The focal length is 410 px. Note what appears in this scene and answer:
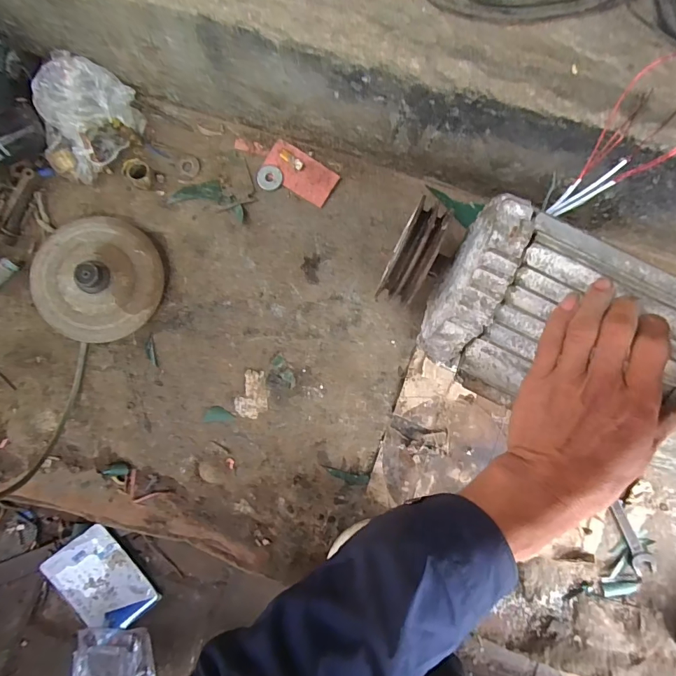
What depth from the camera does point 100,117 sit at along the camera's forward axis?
17.80 inches

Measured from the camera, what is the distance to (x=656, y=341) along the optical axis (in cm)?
28.3

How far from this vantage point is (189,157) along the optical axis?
1.665 feet

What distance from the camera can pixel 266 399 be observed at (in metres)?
0.49

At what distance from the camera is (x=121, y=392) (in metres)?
0.49

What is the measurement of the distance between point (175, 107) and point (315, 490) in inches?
19.49

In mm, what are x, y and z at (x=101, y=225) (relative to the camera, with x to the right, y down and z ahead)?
(-277, -132, 483)

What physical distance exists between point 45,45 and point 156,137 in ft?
0.44

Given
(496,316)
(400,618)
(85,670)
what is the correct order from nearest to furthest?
(400,618), (496,316), (85,670)

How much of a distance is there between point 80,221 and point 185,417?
0.864ft

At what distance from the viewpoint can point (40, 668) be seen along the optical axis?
0.63 metres

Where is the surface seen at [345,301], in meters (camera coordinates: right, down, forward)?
(0.009, -0.044, 0.503)

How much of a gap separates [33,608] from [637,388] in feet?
2.80

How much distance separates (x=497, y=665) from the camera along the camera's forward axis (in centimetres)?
65.0

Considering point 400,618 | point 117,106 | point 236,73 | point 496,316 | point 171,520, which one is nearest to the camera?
point 400,618

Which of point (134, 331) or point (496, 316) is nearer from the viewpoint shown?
point (496, 316)

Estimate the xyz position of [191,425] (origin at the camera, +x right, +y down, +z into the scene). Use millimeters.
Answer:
(-174, 104, 488)

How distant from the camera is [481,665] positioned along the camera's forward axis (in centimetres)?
64.5

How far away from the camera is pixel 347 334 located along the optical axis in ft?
1.64

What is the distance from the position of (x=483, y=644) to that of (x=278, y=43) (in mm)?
851

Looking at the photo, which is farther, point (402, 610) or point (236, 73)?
point (236, 73)

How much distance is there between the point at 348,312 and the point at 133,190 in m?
0.30

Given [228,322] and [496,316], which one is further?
[228,322]
